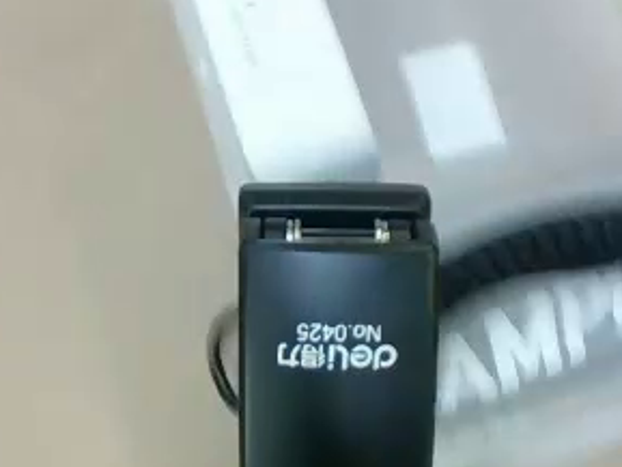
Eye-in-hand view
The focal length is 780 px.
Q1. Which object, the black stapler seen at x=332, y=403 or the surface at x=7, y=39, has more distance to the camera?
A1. the surface at x=7, y=39

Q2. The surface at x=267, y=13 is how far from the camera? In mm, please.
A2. 291 millimeters

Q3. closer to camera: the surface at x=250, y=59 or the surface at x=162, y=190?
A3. the surface at x=250, y=59

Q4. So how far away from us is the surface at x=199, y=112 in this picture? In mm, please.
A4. 369 millimeters

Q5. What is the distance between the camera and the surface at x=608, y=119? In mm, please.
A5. 329 millimeters

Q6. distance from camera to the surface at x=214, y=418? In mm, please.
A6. 345 millimeters

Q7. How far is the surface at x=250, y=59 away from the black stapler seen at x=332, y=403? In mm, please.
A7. 207 millimeters

